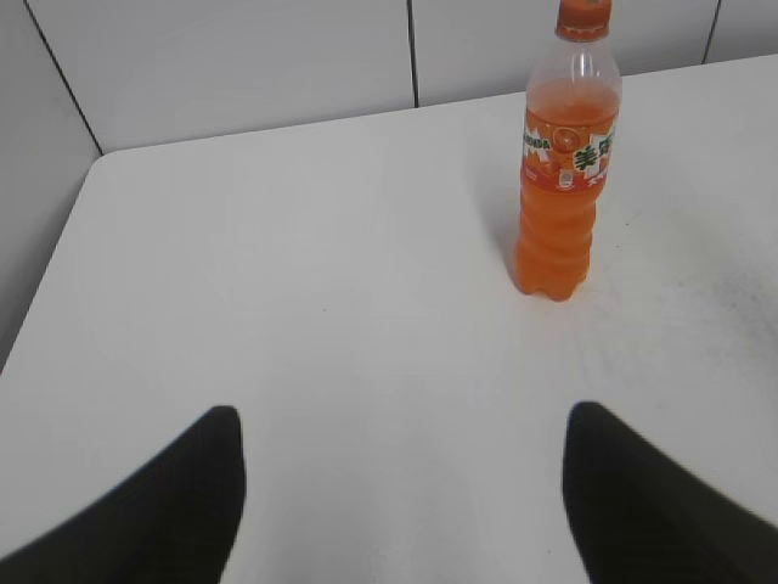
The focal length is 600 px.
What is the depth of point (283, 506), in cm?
40.4
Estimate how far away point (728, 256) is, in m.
0.525
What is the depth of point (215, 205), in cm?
65.0
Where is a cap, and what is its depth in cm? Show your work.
Location: (584, 18)
Edge pixels: (557, 21), (609, 21)
Apparent size = 609 − 557 = 52 px
Real size ≈ 3.0 cm
Distance from the camera = focal length × real size ÷ apparent size = 600 × 3.0 ÷ 52 = 34.6 cm
